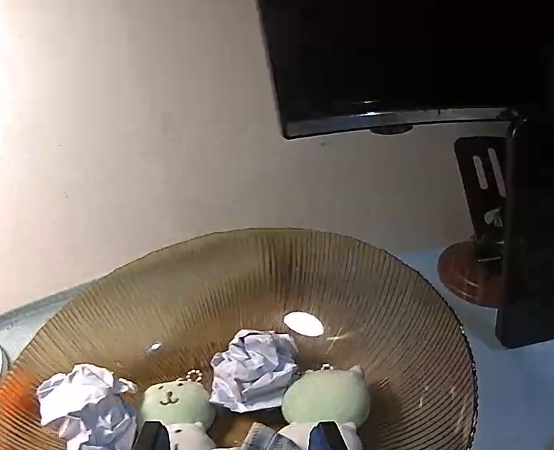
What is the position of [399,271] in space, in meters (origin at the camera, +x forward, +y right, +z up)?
(0.261, 0.075, -0.026)

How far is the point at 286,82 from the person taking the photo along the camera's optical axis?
224mm

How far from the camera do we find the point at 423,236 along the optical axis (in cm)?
40.4

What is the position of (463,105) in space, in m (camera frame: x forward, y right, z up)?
(0.231, 0.106, 0.072)

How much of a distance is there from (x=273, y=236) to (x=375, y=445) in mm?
162

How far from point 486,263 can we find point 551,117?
169 millimetres

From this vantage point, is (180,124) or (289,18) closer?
(289,18)

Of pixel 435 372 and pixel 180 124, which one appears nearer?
pixel 435 372

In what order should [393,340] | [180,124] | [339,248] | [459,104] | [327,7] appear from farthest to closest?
[180,124] > [339,248] > [393,340] > [459,104] > [327,7]

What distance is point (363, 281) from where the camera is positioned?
0.284 metres

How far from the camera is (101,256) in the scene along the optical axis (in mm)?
377

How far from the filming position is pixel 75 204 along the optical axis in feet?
1.154

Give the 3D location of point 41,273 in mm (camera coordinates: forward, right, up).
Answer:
(376, -222, -38)

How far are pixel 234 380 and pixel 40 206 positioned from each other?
235 millimetres

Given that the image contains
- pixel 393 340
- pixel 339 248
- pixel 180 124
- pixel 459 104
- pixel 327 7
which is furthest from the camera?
pixel 180 124

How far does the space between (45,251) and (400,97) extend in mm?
323

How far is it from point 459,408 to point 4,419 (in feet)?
0.819

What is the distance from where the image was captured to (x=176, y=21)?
0.978 ft

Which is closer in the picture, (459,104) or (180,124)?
(459,104)

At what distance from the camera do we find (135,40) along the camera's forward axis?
300 millimetres

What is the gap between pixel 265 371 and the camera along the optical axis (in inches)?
10.01

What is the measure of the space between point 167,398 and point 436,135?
0.296 m

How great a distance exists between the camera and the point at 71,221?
35.8 cm
